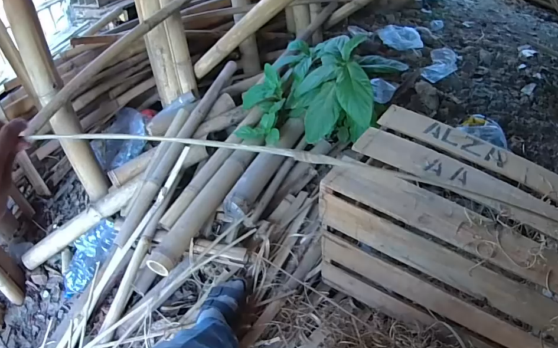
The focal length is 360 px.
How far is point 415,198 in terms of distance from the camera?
25.67 inches

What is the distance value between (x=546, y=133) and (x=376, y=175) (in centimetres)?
127.3

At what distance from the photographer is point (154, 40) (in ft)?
4.355

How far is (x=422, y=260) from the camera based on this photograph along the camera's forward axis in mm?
637

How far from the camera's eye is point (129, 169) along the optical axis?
1220mm

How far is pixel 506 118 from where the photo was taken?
56.68 inches

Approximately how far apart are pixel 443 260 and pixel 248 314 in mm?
520

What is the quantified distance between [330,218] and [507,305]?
40.4 cm

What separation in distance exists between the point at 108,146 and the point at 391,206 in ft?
4.326

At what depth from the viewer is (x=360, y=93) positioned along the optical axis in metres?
1.110

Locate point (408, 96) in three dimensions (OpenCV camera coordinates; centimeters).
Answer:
(60.9, -37.9, 162.0)

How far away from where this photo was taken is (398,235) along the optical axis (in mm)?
647

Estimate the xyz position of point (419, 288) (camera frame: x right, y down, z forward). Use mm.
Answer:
(298, 237, 700)

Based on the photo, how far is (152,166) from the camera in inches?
46.16

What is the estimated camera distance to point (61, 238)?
113.9 cm

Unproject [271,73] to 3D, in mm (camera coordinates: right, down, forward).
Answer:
(-28, -377, 1320)

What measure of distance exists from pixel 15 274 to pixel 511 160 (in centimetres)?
161.5
